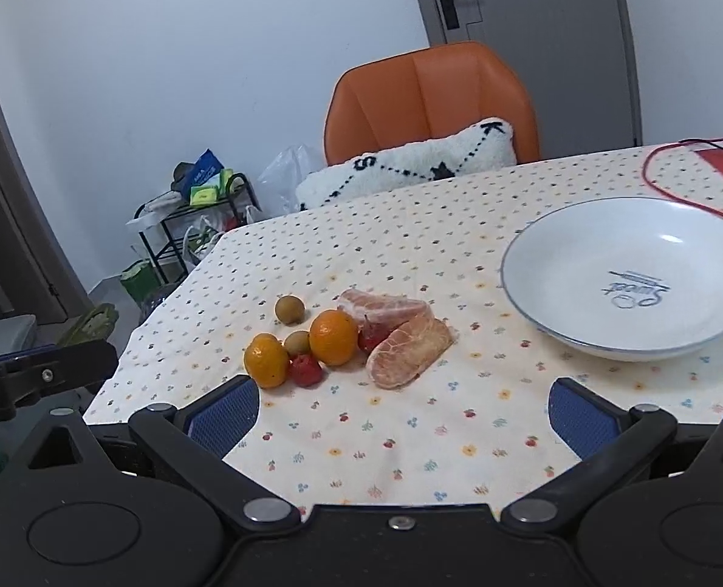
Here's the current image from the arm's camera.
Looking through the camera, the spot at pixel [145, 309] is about 82.9 in away.
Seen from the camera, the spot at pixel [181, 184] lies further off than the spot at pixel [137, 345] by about 62.3 in.
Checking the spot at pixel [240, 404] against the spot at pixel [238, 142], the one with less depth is the spot at pixel [240, 404].
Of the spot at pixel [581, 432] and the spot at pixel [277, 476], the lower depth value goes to the spot at pixel [581, 432].
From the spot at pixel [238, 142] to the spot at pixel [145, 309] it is 37.4 in.
